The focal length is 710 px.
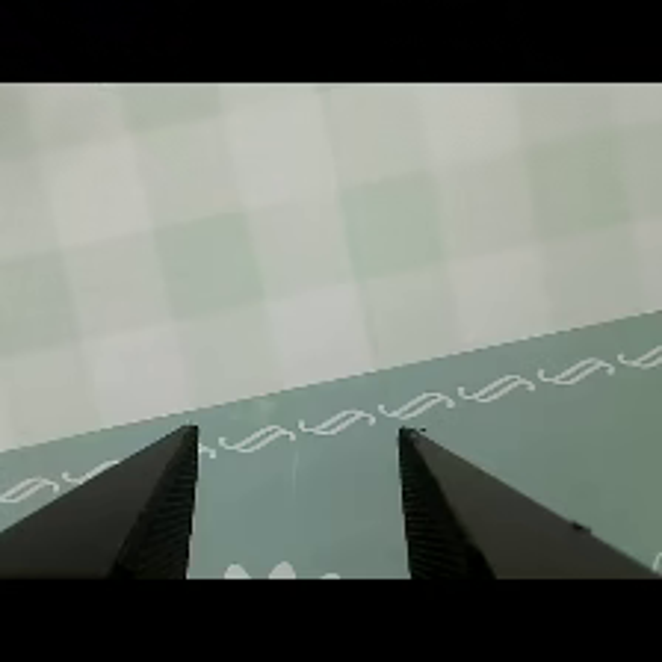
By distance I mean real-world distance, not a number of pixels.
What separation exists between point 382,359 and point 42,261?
150 millimetres

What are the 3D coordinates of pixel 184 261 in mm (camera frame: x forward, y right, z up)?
(300, -52, 34)

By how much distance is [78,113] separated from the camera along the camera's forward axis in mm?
292

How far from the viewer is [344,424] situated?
12.22 inches

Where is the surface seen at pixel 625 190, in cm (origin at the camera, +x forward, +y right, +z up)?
(29.6, 13.2, 6.3)

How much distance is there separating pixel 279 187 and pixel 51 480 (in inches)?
6.37

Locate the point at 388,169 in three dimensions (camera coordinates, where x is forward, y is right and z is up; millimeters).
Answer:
(295, 33, 72)

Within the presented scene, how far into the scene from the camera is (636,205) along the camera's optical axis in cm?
29.7

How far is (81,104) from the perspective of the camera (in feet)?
0.955

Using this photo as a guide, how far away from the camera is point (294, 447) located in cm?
31.1

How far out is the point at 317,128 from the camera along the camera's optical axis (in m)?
0.292

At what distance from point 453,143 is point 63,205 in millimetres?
164

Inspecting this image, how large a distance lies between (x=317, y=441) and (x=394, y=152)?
0.127 m

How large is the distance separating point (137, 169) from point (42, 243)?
0.051 m

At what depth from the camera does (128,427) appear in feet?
1.016

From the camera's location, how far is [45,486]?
0.313m

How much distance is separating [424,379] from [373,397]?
0.023m

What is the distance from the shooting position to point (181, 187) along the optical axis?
296 mm
